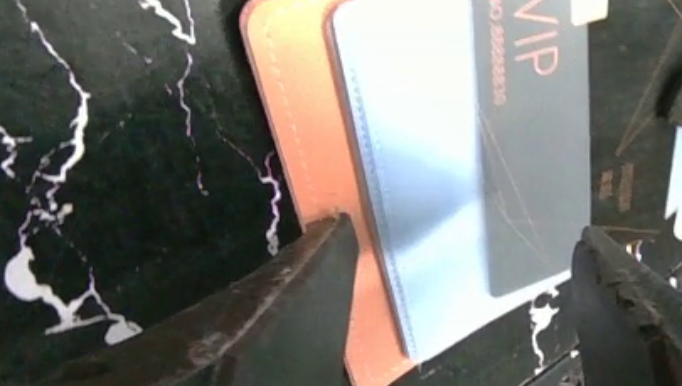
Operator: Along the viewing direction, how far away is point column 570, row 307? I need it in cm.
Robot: 21.8 cm, roughly.
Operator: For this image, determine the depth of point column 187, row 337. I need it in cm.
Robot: 8.9 cm or so.
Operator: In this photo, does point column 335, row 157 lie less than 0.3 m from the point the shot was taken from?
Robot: yep
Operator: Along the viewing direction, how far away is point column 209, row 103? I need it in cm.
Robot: Its depth is about 13.1 cm.
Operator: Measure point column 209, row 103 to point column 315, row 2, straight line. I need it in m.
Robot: Around 0.025 m, point to point.
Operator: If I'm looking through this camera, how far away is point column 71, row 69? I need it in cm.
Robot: It's roughly 11.8 cm from the lens.
